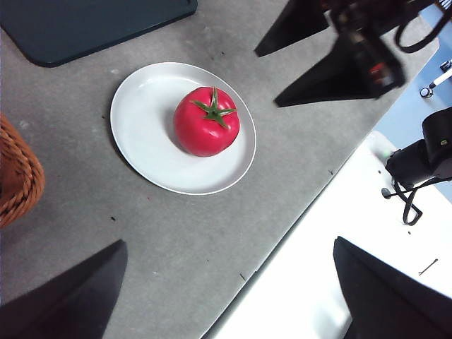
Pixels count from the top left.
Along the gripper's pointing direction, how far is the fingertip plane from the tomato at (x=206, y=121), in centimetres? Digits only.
25.6
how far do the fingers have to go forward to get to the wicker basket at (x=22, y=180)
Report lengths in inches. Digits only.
5.5
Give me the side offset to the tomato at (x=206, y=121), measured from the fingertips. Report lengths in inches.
left 1.2
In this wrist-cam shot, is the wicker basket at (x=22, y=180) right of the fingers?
No
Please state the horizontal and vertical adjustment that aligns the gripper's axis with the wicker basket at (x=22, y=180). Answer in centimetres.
left 17.2, down 3.0
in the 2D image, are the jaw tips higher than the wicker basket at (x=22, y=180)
No
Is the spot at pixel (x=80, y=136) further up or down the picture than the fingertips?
Up
